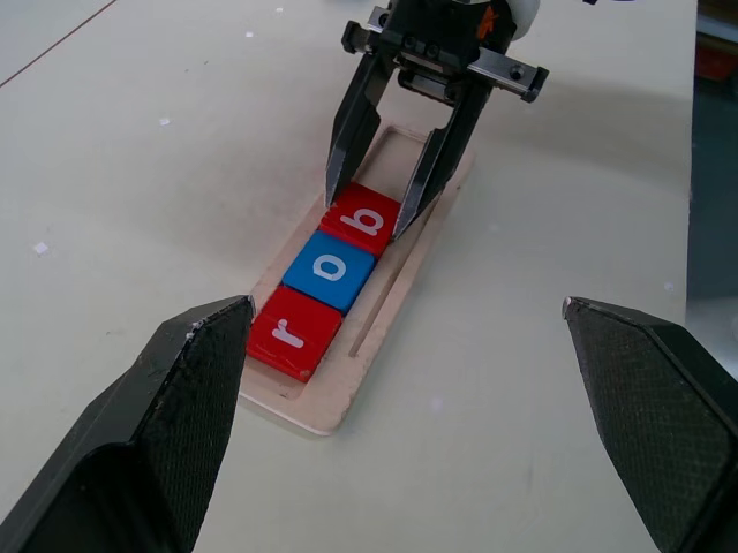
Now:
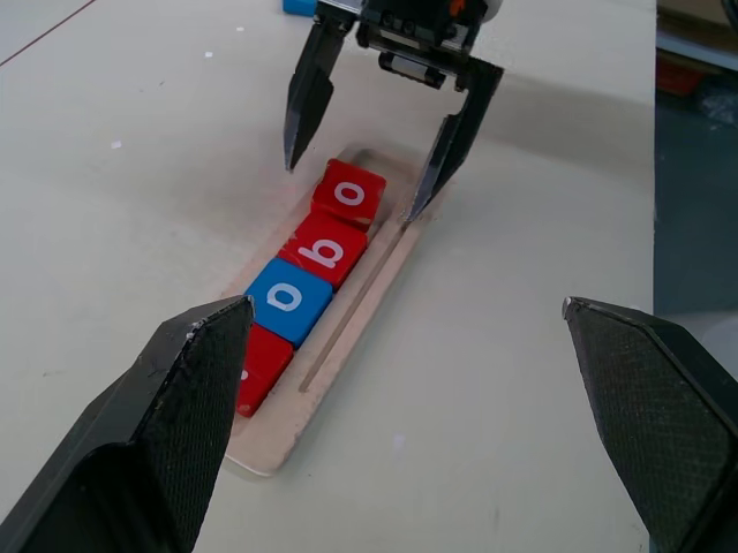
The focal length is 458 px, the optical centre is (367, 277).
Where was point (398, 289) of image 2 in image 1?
[440, 261]
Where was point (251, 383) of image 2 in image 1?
[306, 349]
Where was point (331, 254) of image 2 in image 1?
[372, 222]
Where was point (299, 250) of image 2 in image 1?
[341, 218]
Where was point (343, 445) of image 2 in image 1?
[389, 407]
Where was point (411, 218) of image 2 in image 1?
moved
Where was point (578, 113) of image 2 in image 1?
[617, 91]
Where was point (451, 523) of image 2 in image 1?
[495, 482]
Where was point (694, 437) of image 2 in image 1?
on the gripper
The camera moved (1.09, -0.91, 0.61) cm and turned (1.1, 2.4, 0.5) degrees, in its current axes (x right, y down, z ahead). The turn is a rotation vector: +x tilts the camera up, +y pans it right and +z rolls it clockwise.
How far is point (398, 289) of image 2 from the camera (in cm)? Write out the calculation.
Same point in image 1: (440, 261)
Lens distortion: small
Without the rotation = (440, 261) rotated by (-1.1, -2.4, -0.5) degrees = (420, 269)
Shift in x = 420 − 398 = 22 px
Pixels from centre = 420 − 367 = 53 px
Depth = (focal length × move right − pixels from centre × move ahead) / shift = (458 × 1.09 − 53 × 0.61) / 22 = (499.22 − 32.33) / 22 = 466.89 / 22 = 21.2 cm
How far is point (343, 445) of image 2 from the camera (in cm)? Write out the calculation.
Same point in image 1: (389, 407)
Lens distortion: small
Without the rotation = (389, 407) rotated by (-1.1, -2.4, -0.5) degrees = (371, 416)
Shift in y = 416 − 445 = -29 px
Pixels from centre = 416 − 277 = 139 px
Depth = (focal length × move down − pixels from centre × move ahead) / shift = (458 × (-0.91) − 139 × 0.61) / (-29) = (-416.78 − 84.79) / (-29) = -501.57 / (-29) = 17.3 cm
